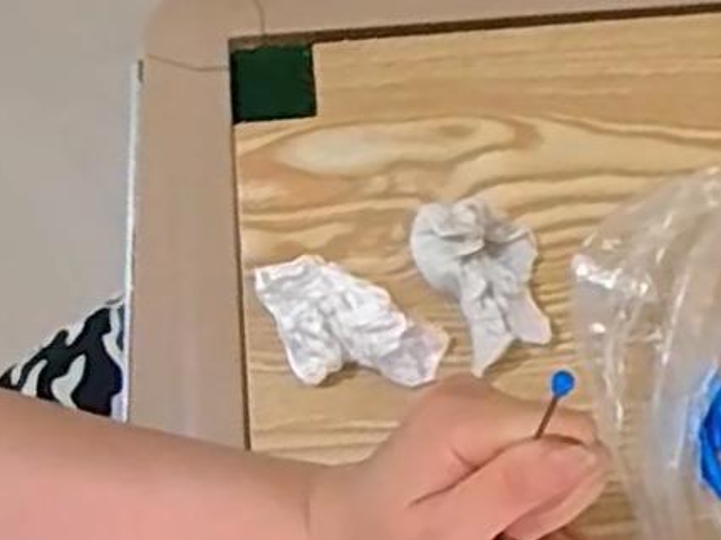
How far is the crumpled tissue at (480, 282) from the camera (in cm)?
51.3
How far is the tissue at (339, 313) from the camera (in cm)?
51.2
